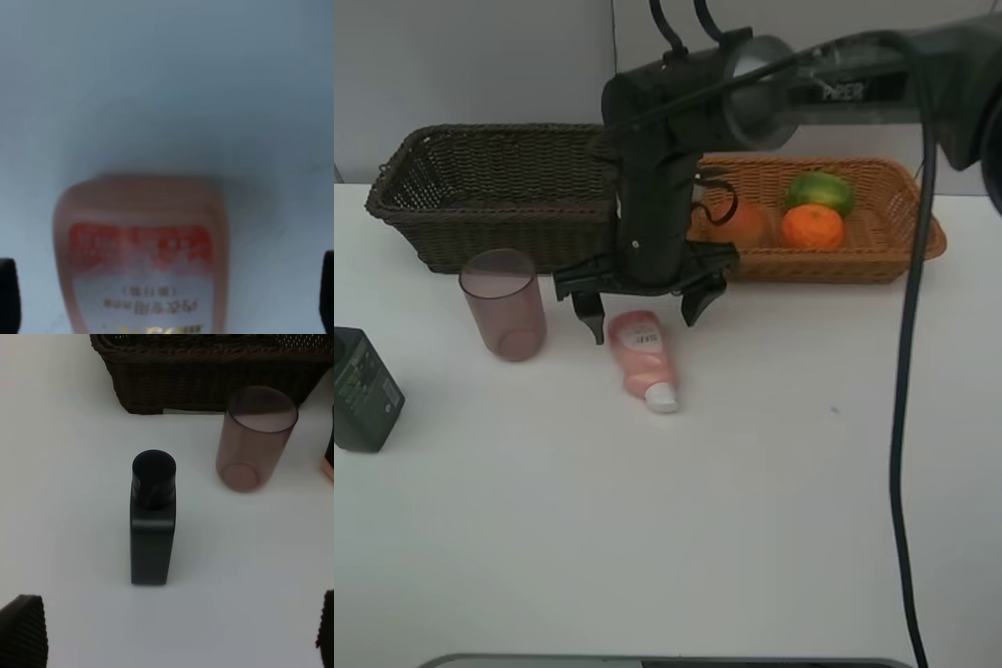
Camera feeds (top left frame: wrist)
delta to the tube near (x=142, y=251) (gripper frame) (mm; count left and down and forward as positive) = [8, -8, 0]
